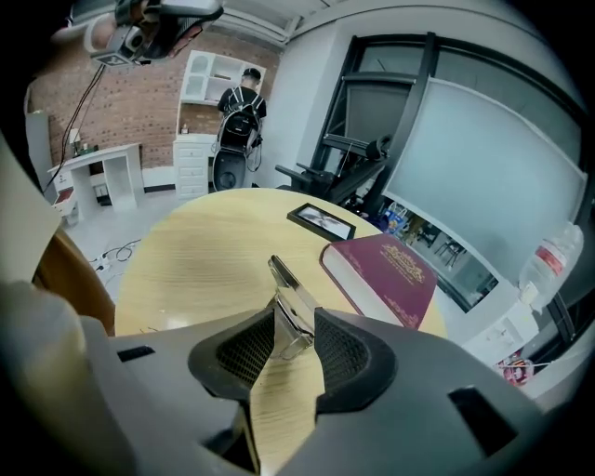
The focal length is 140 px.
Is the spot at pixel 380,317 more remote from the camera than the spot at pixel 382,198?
No
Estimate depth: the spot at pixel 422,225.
1167 millimetres
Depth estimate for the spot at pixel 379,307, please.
131 millimetres
